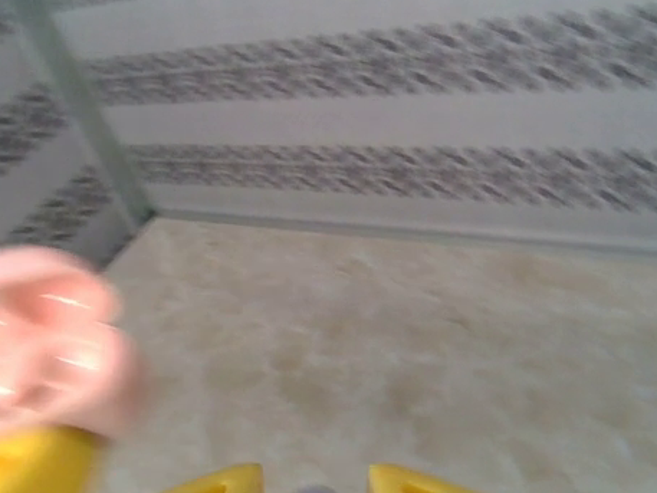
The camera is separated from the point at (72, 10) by 72.4 centimetres.
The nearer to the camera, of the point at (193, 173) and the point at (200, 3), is the point at (200, 3).
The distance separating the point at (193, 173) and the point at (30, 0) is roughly 29.7 centimetres.
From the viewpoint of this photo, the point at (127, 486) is 51.2 centimetres away.
